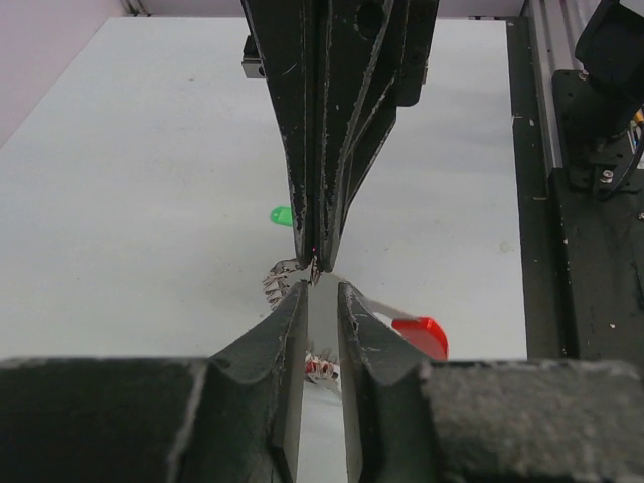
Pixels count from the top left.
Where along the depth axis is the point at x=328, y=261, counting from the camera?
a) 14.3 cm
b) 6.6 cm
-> a) 14.3 cm
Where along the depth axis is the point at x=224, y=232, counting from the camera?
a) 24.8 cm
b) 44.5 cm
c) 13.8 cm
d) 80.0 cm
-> b) 44.5 cm
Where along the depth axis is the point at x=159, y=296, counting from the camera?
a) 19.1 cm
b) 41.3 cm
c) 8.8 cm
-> b) 41.3 cm
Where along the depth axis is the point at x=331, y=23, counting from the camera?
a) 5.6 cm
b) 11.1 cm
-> b) 11.1 cm
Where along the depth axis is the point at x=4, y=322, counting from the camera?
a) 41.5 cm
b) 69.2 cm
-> a) 41.5 cm
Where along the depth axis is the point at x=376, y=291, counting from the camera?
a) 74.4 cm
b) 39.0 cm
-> b) 39.0 cm
